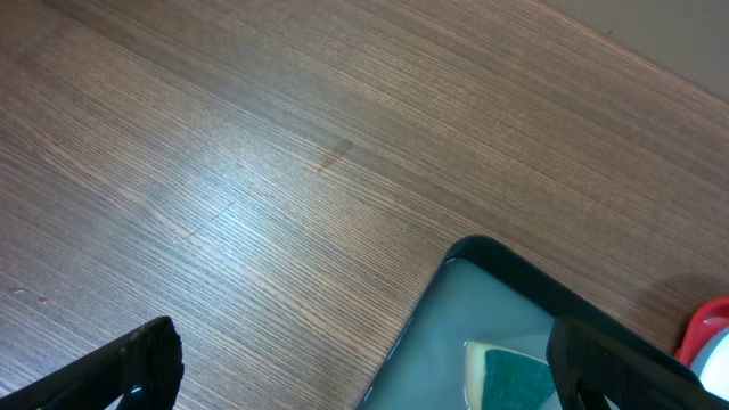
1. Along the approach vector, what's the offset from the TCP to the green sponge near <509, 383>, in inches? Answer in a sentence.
Along the tool axis, the green sponge near <509, 383> sits beyond the tool tip by 3.3 inches.
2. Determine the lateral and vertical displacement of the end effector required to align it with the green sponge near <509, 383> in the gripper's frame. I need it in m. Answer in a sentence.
To line the gripper up with the green sponge near <509, 383> in its own frame, it should move 0.089 metres right and 0.125 metres down.
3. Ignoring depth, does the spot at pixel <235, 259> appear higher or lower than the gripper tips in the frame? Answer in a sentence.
The spot at pixel <235, 259> is higher in the frame.
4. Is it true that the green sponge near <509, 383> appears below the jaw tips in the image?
Yes.
